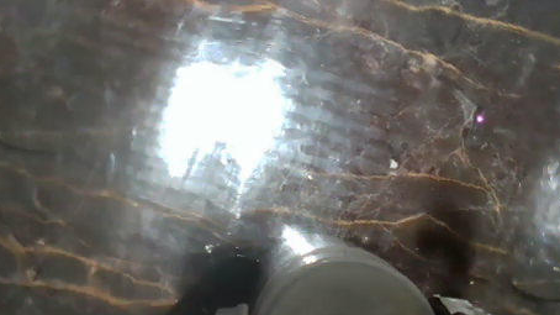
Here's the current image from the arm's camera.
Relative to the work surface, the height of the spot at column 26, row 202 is 0 centimeters.
